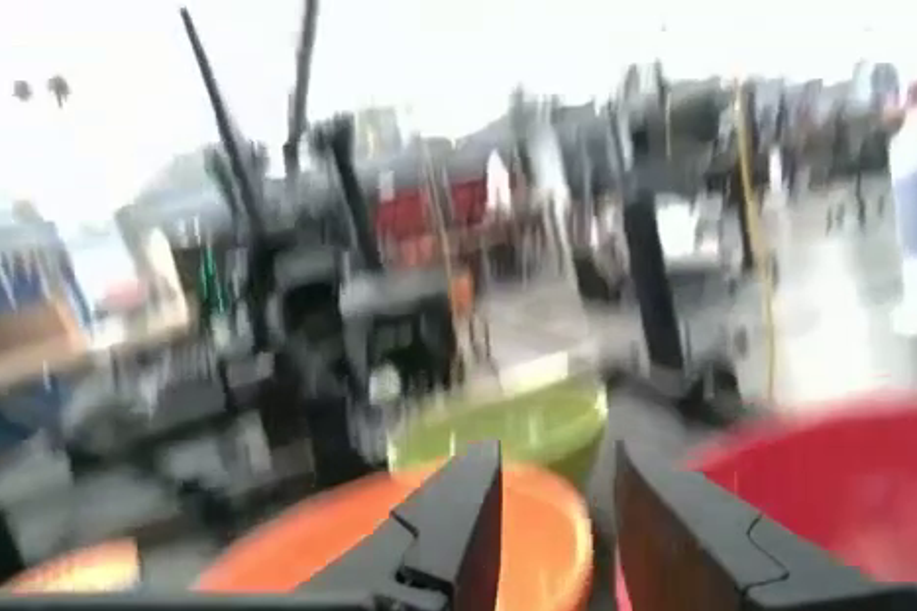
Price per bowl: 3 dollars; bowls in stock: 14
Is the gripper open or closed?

The gripper is open.

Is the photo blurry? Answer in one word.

Yes

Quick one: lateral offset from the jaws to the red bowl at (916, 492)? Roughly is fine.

18 cm right.

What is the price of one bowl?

3 dollars

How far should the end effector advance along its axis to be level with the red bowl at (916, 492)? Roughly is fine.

14 cm.

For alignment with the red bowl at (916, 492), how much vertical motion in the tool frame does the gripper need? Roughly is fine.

10 cm down.

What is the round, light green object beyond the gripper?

It looks like a green bowl.

